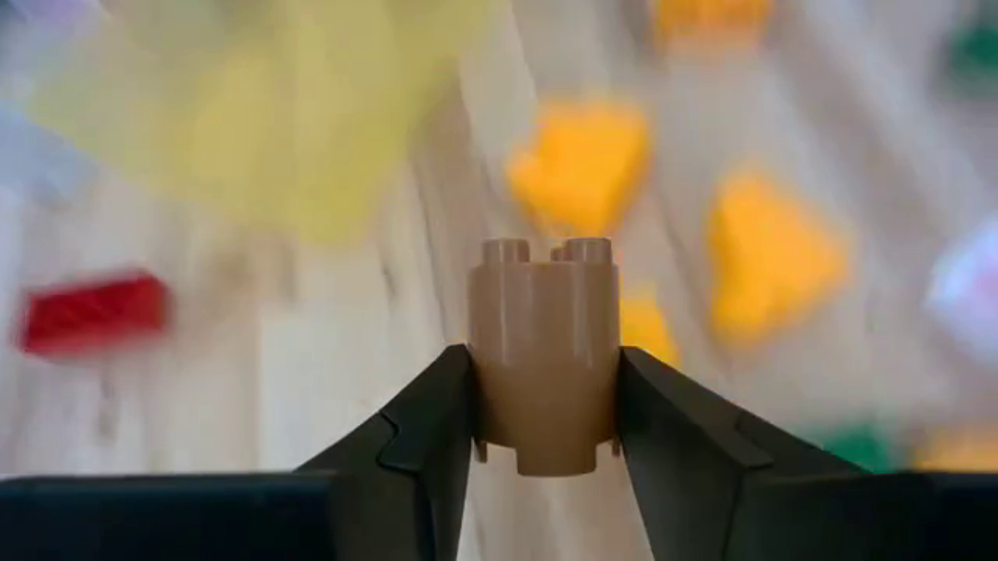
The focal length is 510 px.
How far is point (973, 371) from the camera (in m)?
0.219
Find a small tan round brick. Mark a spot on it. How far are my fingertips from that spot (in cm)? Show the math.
Where the fingertips would meet: pixel (549, 373), depth: about 11.0 cm
Small tan round brick: pixel (543, 349), depth: about 9.2 cm
Ahead = object depth - fingertip depth = 9.2 - 11.0 = -1.8 cm
Right of the fingertips: about -0.3 cm
Down from the fingertips: about -0.7 cm
Total distance = sqrt(ahead^2 + right^2 + down^2) = sqrt((-1.8)^2 + (-0.3)^2 + (-0.7)^2) = 2.0 cm
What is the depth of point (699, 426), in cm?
6.9
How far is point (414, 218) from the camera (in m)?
0.283
